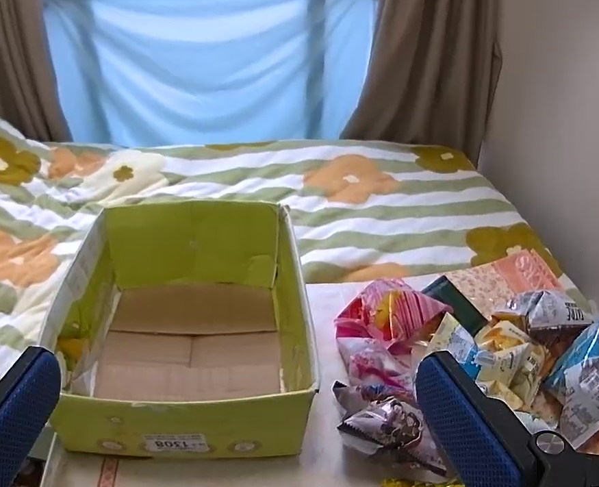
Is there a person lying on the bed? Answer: No, nobody is.
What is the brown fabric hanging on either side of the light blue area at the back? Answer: It is a pair of curtains.
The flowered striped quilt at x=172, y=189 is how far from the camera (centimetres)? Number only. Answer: 103.7
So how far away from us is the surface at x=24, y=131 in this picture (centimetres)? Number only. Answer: 107.6
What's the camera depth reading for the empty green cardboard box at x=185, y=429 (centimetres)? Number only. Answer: 28.0
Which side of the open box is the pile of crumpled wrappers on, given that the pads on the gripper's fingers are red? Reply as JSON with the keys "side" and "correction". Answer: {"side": "right", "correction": "The pads on the gripper's fingers are blue, not red."}
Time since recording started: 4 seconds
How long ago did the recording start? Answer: 4 seconds ago
